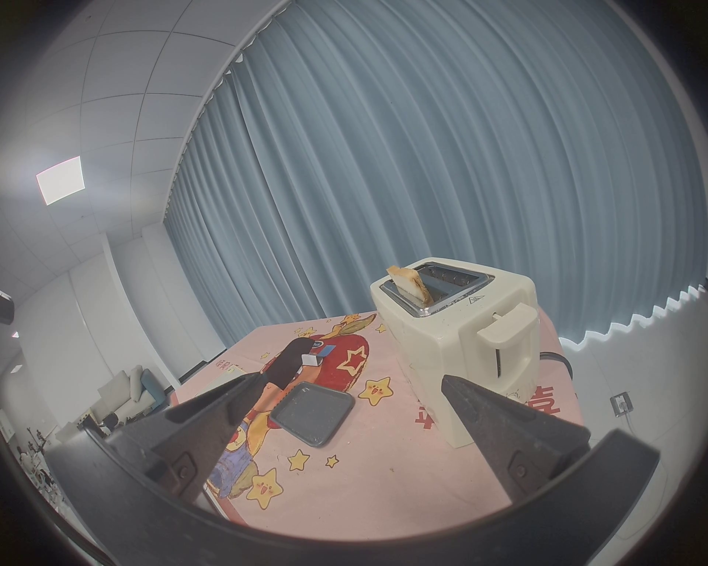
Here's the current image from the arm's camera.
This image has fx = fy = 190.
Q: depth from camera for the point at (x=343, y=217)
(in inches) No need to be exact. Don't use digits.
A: Forty-one inches
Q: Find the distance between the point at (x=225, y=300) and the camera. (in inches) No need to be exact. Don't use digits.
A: Eighty-nine inches
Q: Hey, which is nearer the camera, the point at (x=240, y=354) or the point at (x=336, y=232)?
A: The point at (x=240, y=354)
